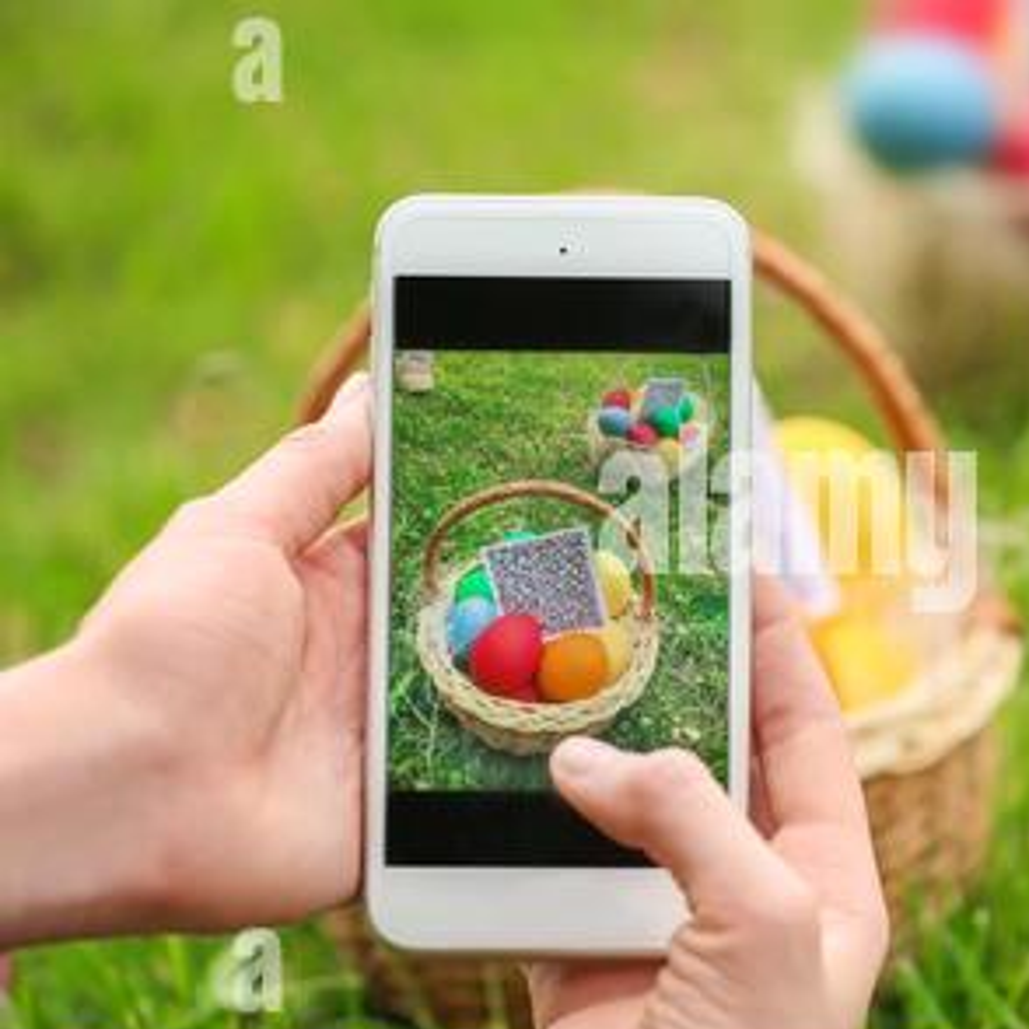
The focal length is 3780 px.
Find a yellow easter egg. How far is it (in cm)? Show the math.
Location: (845, 495)
Endpoints: (803, 418), (890, 572)
Span in pixels = √((890 − 803)² + (572 − 418)²) = 177 px
Real span ≈ 4.5 cm
Depth = focal length × real span ÷ span in pixels = 3780 × 4.5 ÷ 177 = 96.1 cm
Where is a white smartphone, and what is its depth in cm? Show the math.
Location: (547, 554)
Endpoints: (512, 946), (582, 197)
Span in pixels = √((582 − 512)² + (946 − 197)²) = 752 px
Real span ≈ 15.6 cm
Depth = focal length × real span ÷ span in pixels = 3780 × 15.6 ÷ 752 = 78.4 cm
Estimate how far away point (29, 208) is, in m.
1.395
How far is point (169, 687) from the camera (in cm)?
73.4
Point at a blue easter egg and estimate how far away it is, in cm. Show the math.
Location: (922, 103)
Endpoints: (848, 78), (999, 124)
Span in pixels = √((999 − 848)² + (124 − 78)²) = 158 px
Real span ≈ 5.1 cm
Depth = focal length × real span ÷ span in pixels = 3780 × 5.1 ÷ 158 = 122.0 cm
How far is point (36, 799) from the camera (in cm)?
72.4
